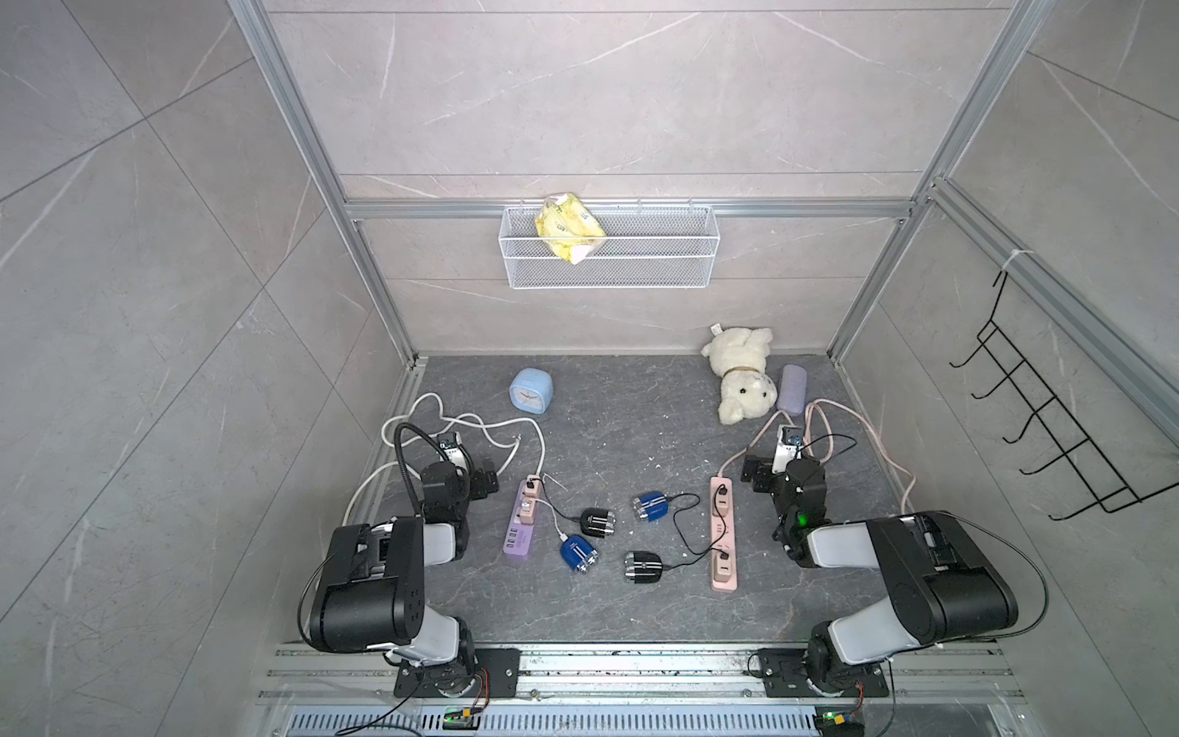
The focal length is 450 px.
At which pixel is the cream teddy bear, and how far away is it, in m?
(739, 354), 1.110 m
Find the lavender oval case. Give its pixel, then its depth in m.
(793, 379), 1.140 m
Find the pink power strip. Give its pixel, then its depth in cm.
(721, 500), 87.6 cm
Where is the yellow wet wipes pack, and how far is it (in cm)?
(568, 228), 88.1 cm
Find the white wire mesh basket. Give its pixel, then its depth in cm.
(640, 249), 90.8 cm
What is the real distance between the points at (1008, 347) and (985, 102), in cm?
43.1
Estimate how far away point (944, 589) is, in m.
0.455
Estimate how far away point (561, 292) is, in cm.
111.1
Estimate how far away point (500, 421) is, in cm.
109.0
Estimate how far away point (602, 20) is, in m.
0.703
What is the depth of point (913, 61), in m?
0.758
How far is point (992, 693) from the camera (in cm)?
73.9
